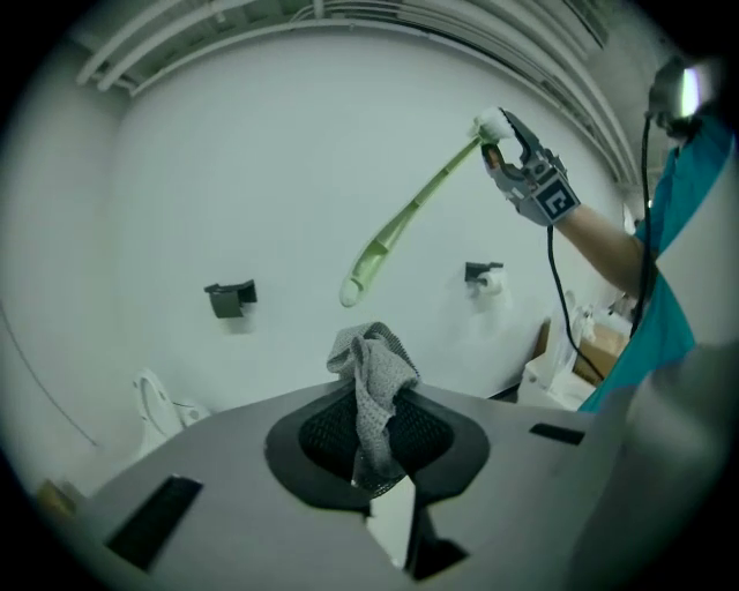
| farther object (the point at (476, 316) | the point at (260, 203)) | point at (476, 316) |
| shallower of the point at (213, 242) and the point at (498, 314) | point at (213, 242) |
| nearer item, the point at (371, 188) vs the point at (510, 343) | point at (371, 188) |
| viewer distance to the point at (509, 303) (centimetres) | 91 |
